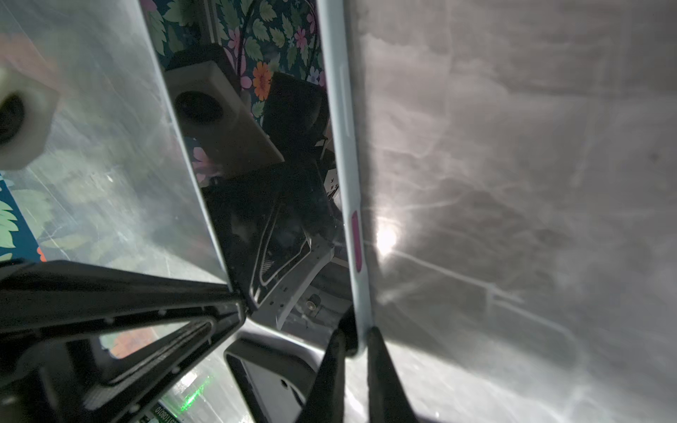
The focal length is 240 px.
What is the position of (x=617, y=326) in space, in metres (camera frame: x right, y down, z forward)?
(0.068, 0.030, 0.061)

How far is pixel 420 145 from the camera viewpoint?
0.220ft

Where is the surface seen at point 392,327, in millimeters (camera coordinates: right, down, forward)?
(16, 46, 94)

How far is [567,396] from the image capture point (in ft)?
0.238

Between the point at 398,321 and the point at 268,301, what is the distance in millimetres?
63

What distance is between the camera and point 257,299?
4.59 inches

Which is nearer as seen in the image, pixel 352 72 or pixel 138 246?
pixel 352 72

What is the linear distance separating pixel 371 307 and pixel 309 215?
43 mm

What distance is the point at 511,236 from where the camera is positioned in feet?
0.212

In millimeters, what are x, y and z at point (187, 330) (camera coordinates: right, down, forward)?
(-78, 56, 111)

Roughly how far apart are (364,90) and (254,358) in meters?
0.146

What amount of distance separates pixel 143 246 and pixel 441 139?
0.216 m

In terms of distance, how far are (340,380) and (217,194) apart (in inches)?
3.35

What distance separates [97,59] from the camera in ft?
0.397

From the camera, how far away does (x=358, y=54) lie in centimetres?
6.6

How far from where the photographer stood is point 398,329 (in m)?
0.093

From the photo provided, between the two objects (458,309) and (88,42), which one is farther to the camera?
(88,42)

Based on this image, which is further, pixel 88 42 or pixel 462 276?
pixel 88 42

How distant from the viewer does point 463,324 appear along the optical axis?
8.0 cm

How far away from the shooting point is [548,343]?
0.229 feet

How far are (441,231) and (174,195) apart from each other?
142 mm

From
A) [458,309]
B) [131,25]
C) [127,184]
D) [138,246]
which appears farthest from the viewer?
[138,246]

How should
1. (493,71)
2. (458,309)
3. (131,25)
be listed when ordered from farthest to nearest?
(131,25) → (458,309) → (493,71)
